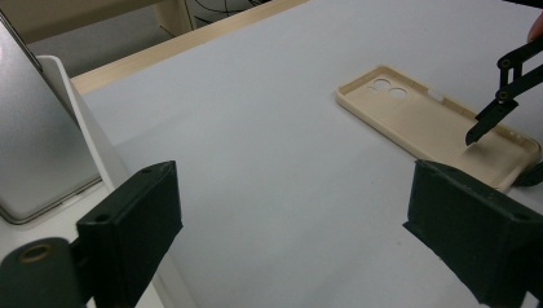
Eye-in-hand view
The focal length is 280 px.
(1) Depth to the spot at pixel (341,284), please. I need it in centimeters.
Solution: 17.3 cm.
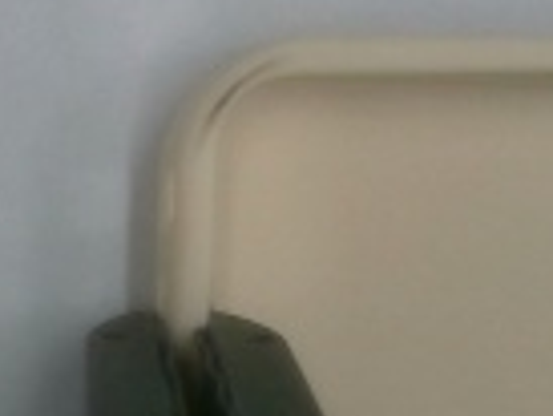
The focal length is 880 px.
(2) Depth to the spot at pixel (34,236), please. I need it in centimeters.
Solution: 10.1 cm.
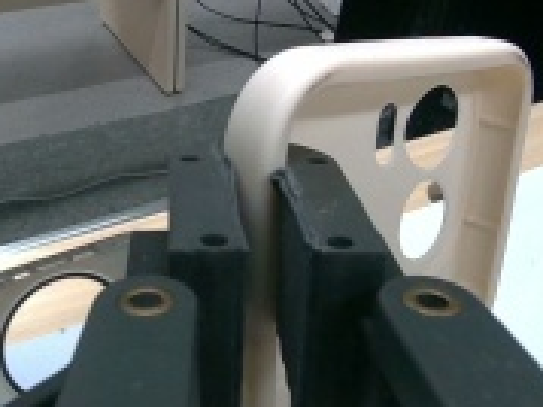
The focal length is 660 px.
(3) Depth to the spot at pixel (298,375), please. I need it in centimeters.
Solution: 8.6 cm.
